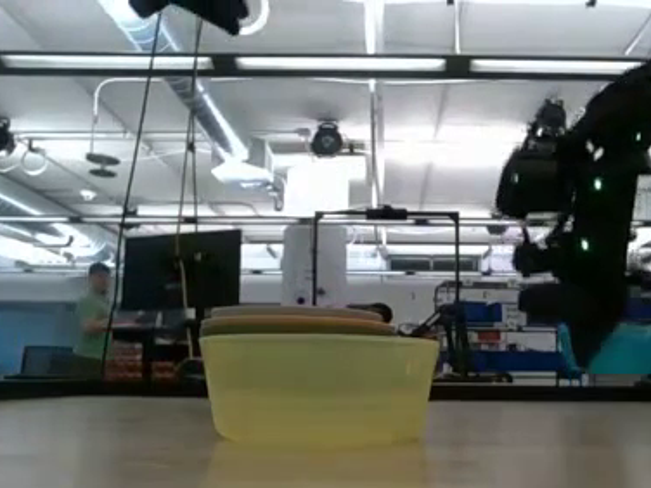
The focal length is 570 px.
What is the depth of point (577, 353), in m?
0.604
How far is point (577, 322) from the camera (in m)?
0.511
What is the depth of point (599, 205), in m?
0.532
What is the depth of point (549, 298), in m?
0.517
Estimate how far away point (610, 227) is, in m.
0.536
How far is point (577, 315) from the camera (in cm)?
50.8
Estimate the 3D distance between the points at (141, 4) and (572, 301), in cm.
47.8
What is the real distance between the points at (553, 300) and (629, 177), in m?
0.136
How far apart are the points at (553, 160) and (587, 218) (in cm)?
7.6
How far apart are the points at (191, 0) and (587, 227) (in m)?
0.413
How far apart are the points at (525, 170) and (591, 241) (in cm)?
9.9
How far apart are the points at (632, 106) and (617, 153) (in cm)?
4.8
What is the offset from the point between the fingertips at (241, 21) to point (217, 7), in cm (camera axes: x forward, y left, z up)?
0.5, 2.3, 1.5
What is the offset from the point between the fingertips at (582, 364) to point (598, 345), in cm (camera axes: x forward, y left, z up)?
-2.3, -0.9, 2.2
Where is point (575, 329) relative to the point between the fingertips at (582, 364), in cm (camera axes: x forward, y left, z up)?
-1.9, 1.4, 3.8
